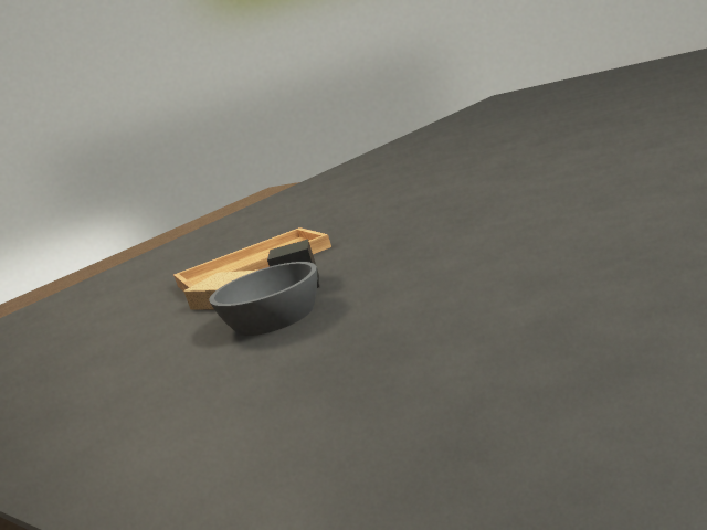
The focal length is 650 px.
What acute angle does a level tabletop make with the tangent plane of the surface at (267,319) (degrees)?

67 deg

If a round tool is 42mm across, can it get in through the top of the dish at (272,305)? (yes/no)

yes

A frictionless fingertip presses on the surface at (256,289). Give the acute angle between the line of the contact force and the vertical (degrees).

69 deg

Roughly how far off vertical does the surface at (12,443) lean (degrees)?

90 deg

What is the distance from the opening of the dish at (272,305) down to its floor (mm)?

30mm

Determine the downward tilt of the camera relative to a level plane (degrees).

16 deg

